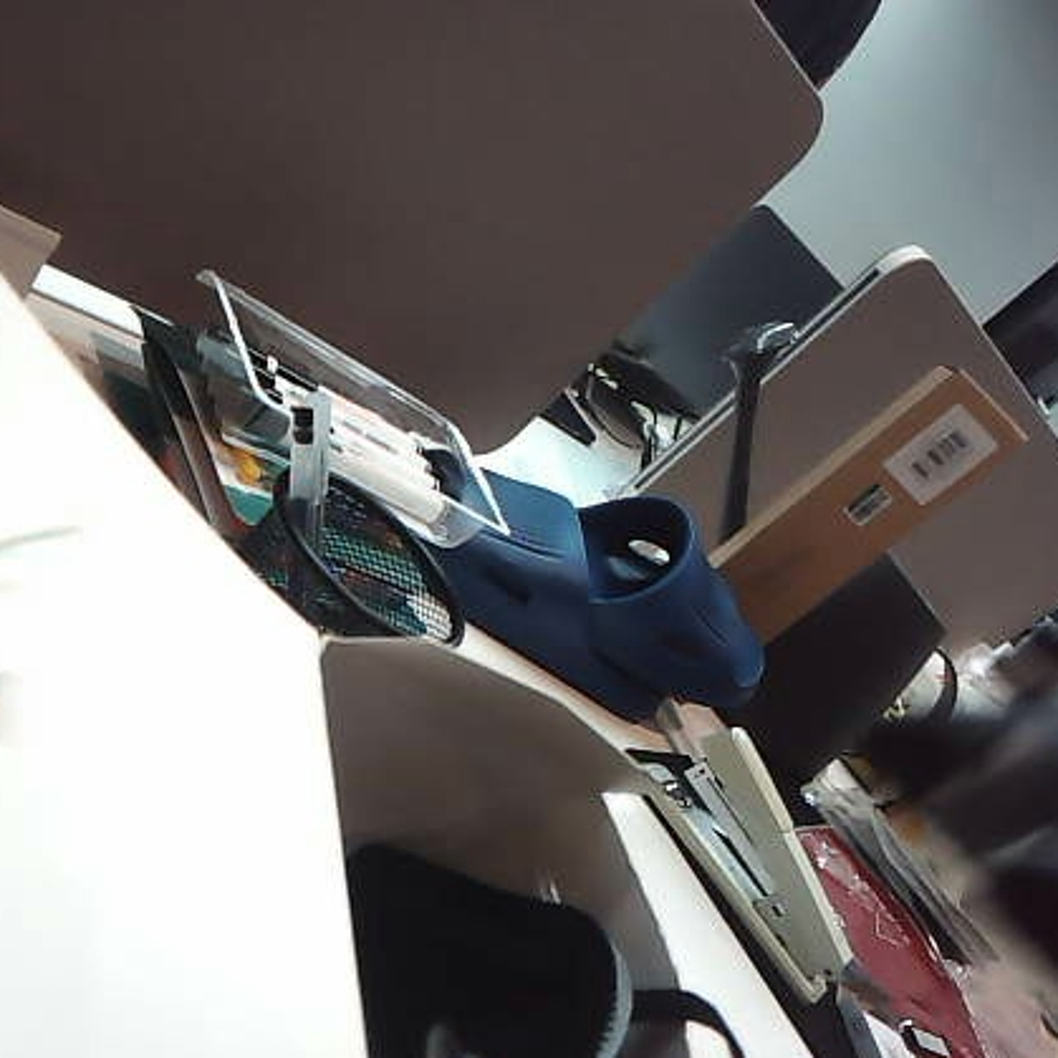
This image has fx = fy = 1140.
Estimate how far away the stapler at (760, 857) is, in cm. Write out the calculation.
Physical span ≈ 5.4 cm
Opposite edges: (712, 882), (796, 840)
Apparent span = √((796 - 712)² + (882 - 840)²) = 94 px
Distance = focal length × physical span / apparent span = 1140 × 5.4 / 94 = 65.5 cm
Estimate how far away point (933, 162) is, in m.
2.668
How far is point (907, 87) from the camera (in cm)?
264.0
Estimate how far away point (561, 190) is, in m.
0.678
